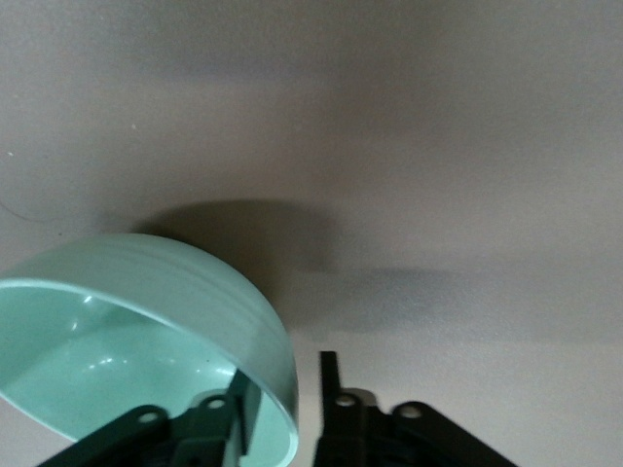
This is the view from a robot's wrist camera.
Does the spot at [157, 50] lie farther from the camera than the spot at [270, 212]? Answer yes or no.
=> no
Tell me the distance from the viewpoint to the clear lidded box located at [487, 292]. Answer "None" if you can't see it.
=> None
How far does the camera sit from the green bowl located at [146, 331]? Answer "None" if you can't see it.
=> 194mm
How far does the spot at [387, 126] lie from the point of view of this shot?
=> 116mm
